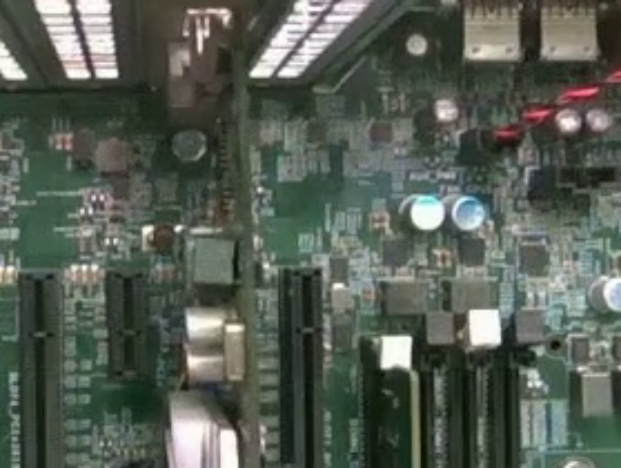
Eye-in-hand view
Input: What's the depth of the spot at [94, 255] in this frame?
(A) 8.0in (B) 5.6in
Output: A
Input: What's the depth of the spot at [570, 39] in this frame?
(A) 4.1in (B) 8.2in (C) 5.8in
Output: B
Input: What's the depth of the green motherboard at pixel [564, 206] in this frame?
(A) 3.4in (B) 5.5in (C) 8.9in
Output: C
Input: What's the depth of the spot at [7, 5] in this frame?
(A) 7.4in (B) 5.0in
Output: B
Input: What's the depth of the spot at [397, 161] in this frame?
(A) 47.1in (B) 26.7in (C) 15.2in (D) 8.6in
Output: D
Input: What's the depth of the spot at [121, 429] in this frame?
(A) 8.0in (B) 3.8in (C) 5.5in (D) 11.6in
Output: A
